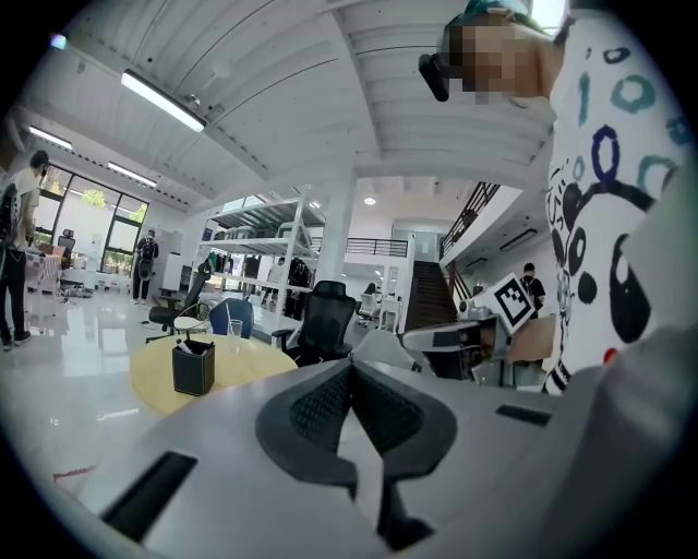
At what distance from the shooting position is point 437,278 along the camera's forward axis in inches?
219.97

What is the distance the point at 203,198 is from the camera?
3244mm

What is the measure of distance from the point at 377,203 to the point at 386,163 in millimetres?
6553

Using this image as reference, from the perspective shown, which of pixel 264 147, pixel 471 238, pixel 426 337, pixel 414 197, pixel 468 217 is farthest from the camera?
pixel 414 197

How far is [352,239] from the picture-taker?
8114 millimetres

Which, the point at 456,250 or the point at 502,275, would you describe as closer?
the point at 502,275

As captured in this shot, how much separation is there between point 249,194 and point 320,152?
70.94 inches

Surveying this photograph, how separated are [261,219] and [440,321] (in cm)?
478.0

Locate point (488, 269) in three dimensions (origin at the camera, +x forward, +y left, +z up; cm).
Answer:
(438.5, -445.6, 32.2)

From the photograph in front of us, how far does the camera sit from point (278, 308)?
1.374 m

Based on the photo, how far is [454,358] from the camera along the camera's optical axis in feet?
0.688

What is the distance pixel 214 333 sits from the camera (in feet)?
4.141

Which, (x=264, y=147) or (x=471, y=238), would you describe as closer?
(x=264, y=147)

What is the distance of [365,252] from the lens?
7.984 meters

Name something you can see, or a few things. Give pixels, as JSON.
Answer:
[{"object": "table", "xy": [146, 382]}]

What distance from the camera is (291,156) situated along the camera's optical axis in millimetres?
2157

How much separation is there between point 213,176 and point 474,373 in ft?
14.667

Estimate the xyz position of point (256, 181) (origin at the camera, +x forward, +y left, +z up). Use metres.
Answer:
(2.597, 1.734, 1.829)
